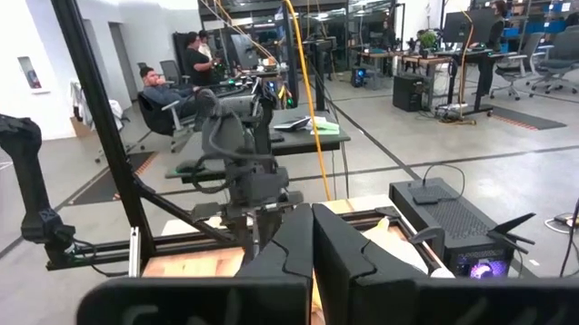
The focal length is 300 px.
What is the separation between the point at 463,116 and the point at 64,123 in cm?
665.1

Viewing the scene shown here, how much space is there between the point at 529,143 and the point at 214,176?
12.717 ft

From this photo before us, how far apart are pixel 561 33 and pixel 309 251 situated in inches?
272.07

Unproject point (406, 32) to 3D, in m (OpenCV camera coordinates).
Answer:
(2.246, -2.499, 5.698)

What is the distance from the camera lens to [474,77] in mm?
5037

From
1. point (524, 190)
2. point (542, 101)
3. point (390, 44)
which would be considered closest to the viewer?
point (524, 190)

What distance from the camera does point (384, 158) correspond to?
3523mm

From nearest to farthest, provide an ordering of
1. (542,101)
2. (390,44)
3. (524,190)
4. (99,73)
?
(99,73) < (524,190) < (542,101) < (390,44)

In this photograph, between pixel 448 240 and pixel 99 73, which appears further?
pixel 448 240

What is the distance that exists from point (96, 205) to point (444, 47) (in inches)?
217.82

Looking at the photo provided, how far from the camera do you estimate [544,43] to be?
518.6 centimetres

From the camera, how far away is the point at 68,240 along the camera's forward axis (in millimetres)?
841

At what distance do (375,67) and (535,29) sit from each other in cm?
273.9

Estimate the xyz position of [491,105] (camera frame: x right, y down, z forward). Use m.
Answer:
(3.386, -0.953, 4.978)

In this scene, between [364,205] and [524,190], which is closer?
[364,205]

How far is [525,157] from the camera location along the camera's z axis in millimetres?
3192

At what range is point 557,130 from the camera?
378.8cm

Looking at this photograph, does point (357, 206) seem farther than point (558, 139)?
No

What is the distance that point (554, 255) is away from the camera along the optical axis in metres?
1.899

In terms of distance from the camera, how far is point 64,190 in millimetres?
3457

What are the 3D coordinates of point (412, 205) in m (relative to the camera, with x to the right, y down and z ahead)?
(0.530, 0.187, 1.282)

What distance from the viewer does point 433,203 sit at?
1.280m

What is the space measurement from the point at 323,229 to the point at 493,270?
128.5 cm
